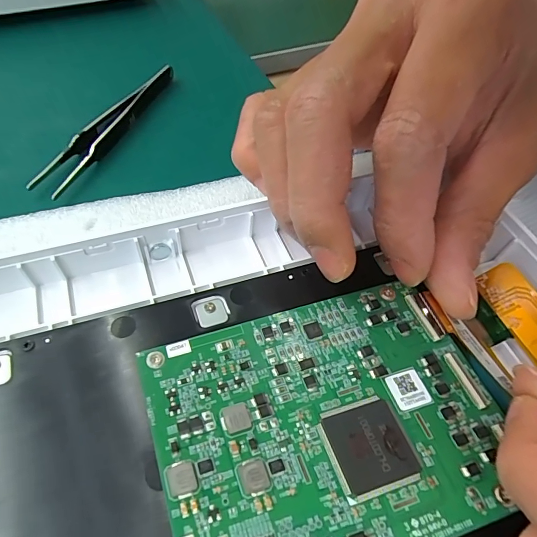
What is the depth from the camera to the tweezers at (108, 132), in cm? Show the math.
Edges: (29, 190), (171, 65)
True span across the line of sight ≈ 9.9 cm
Span in the image = sqrt((171 - 29)^2 + (190 - 65)^2) = 189 px
Focal length ≈ 390 px
Depth = focal length * true span / span in the image = 390 * 9.9 / 189 = 20.4 cm
